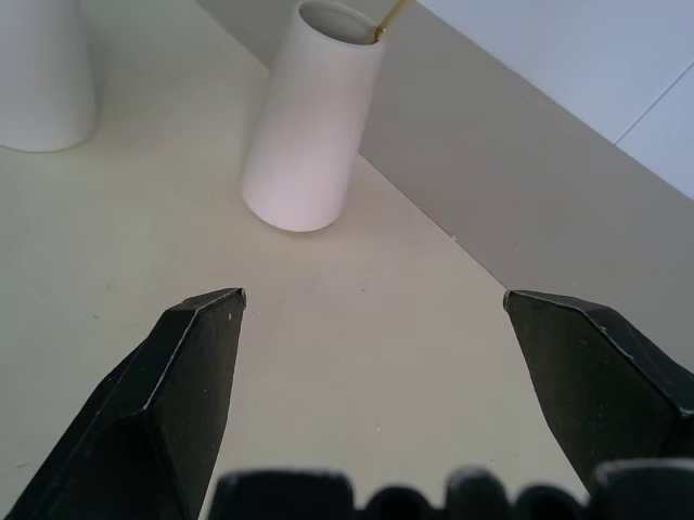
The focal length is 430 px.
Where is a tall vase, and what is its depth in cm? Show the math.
Position in the image: (309, 120)
Opposite edges: (264, 103), (362, 131)
Span in pixels = sqrt((362 - 264)^2 + (131 - 103)^2) = 102 px
True span ≈ 6.7 cm
Distance from the camera = focal length * true span / span in pixels = 430 * 6.7 / 102 = 28.2 cm
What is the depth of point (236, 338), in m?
0.098
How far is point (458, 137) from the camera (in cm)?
53.4
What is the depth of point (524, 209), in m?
0.480
